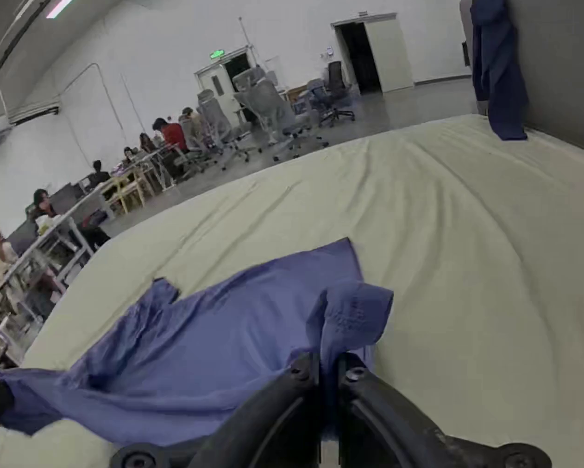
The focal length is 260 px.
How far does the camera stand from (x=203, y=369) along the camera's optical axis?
0.250m

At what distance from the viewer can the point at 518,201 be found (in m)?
0.345

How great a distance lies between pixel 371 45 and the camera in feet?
17.527

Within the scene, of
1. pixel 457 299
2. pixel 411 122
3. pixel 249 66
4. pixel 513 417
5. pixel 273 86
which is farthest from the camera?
pixel 249 66

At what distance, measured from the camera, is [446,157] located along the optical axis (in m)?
0.583

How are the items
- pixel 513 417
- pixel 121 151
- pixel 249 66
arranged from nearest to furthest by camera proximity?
pixel 513 417 → pixel 249 66 → pixel 121 151

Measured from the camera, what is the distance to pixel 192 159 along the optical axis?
4.449 m

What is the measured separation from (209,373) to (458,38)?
847.3 centimetres

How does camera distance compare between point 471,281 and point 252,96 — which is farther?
point 252,96

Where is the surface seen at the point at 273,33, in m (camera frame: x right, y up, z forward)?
(-0.662, 4.855, 5.254)

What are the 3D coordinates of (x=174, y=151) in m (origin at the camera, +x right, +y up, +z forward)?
(-2.128, 1.455, 4.323)

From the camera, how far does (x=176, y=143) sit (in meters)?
4.145

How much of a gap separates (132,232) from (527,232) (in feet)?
4.733

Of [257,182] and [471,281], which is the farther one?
[257,182]

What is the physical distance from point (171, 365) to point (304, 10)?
7.267 metres

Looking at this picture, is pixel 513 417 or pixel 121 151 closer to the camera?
pixel 513 417

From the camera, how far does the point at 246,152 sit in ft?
12.918

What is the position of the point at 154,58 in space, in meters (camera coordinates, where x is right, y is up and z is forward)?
(-3.806, 4.544, 5.399)

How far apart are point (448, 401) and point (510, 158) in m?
0.590

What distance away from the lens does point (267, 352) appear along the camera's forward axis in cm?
24.1

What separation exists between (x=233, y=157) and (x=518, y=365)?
4.350 m

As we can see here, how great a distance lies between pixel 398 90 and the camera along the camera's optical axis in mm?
5800

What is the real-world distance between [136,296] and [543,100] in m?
1.246
